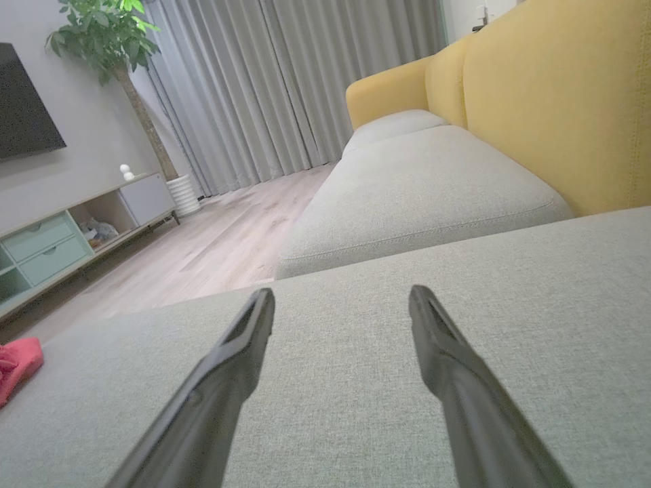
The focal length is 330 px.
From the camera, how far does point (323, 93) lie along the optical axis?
347.5 centimetres

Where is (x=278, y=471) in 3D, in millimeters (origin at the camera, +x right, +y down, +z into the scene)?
(-30, 142, 197)

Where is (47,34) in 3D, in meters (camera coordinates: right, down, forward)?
(-2.127, -1.601, 2.634)

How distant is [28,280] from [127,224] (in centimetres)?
89.4

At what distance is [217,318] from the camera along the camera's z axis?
0.412 metres

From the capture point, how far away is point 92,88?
116.07 inches

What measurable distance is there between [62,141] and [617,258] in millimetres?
3164

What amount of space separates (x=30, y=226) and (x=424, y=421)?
2.432 meters

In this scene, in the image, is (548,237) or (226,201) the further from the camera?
(226,201)

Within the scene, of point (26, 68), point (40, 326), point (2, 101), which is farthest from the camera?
point (26, 68)

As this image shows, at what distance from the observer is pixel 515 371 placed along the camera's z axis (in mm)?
209

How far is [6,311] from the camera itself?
1.680 meters

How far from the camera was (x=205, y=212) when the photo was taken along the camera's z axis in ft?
10.684

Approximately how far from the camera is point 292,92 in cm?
351.7

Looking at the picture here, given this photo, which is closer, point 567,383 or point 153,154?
point 567,383

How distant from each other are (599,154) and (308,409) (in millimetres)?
594

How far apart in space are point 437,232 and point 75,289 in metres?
2.485

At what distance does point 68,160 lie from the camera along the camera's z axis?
2.593 meters

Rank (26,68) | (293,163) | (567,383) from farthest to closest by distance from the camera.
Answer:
(293,163)
(26,68)
(567,383)

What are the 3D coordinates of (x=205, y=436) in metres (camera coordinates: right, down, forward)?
(-0.023, 0.037, 0.062)

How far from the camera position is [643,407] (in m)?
0.165

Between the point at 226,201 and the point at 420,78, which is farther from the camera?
the point at 226,201

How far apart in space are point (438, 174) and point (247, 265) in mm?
1134
